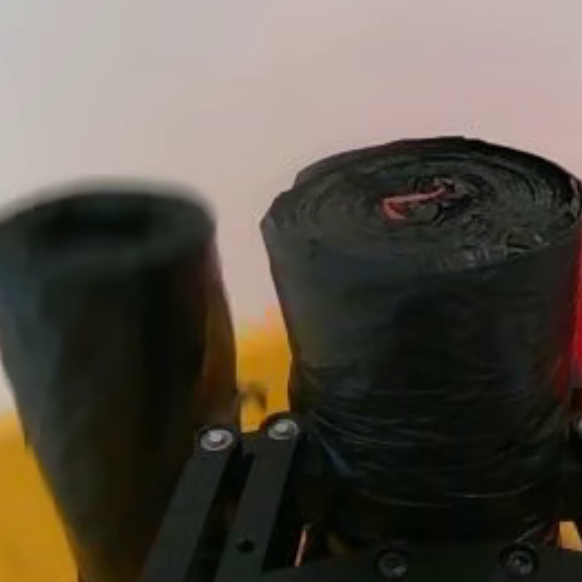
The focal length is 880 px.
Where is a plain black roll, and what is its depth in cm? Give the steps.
Position in the image: (105, 346)
Edges: (20, 425), (235, 356)
Size in the image = sqrt((235 - 20)^2 + (425 - 356)^2) = 226 px
True size: about 4.4 cm
Distance from the camera = focal length * true size / size in the image = 880 * 4.4 / 226 = 17.1 cm
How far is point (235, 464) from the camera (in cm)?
14.9
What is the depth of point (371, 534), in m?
0.146
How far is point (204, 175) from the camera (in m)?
0.360
